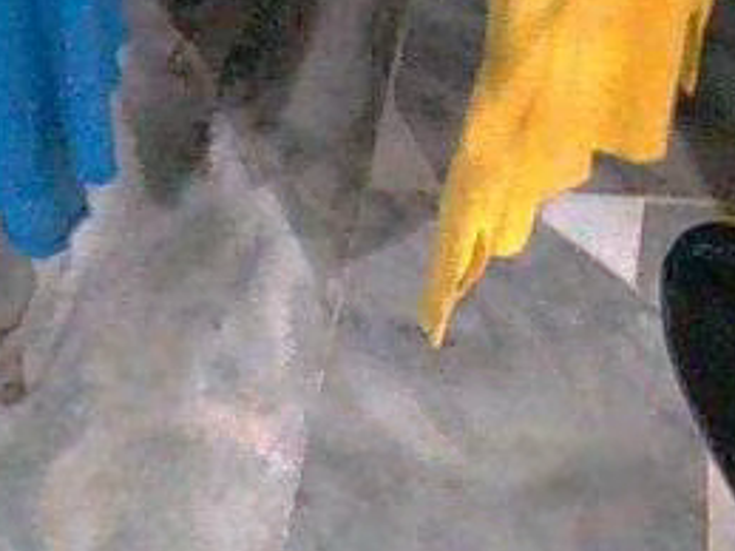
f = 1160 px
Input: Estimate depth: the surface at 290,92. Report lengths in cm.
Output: 105.9
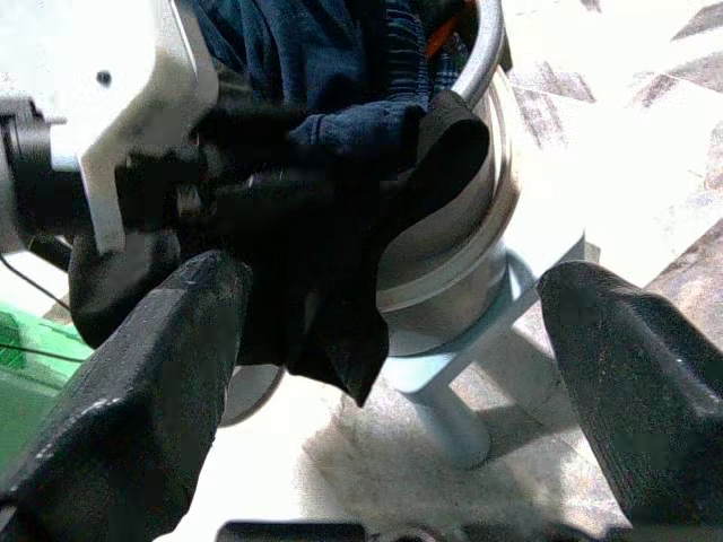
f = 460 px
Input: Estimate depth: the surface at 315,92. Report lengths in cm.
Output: 29.1
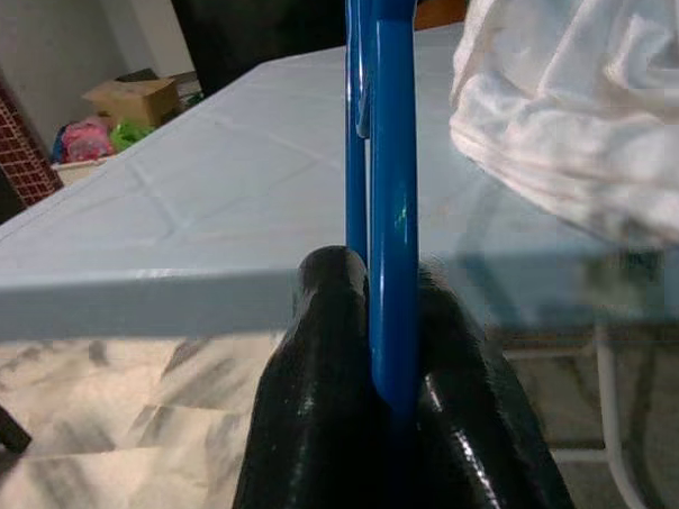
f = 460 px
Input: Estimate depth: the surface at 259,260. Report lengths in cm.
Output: 23.4
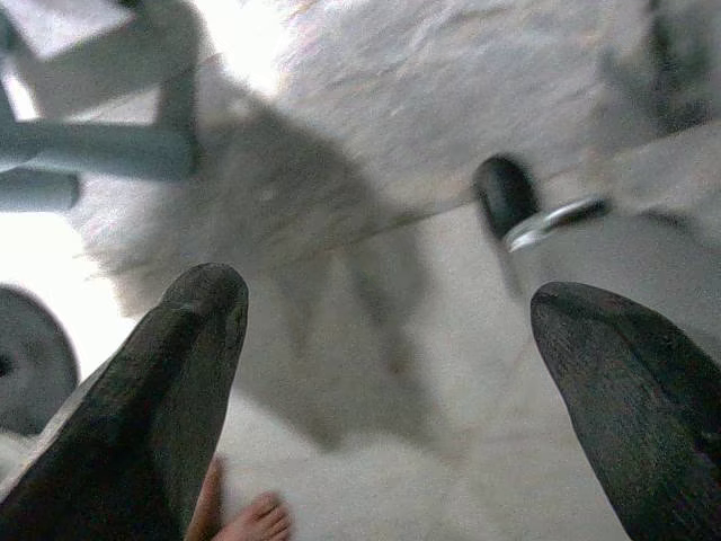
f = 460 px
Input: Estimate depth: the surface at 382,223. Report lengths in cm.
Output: 60.2
